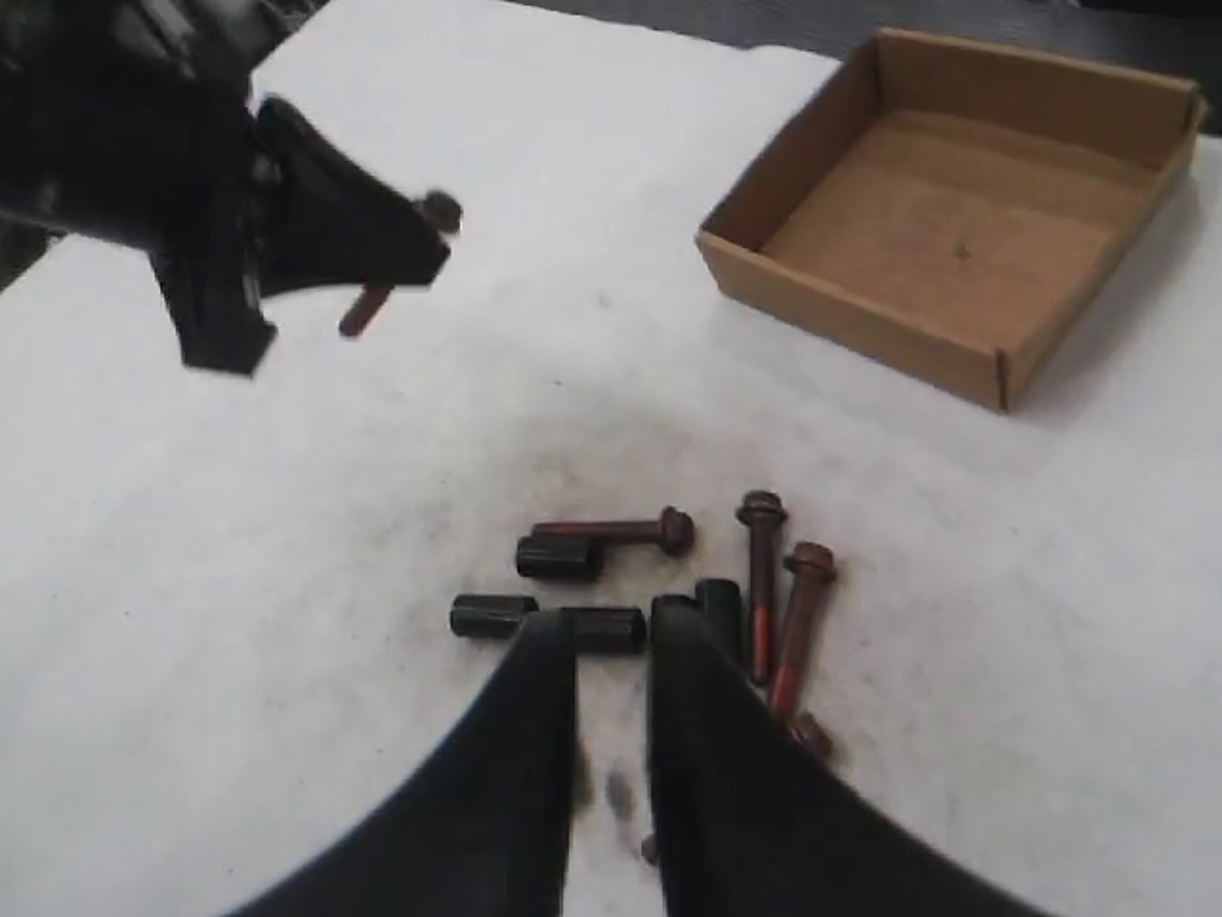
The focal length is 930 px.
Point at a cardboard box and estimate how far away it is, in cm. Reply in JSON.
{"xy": [948, 201], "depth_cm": 44.2}
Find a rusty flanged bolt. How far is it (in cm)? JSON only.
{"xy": [673, 533], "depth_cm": 37.7}
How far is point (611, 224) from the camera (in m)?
0.517
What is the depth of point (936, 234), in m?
0.433
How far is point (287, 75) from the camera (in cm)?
75.6
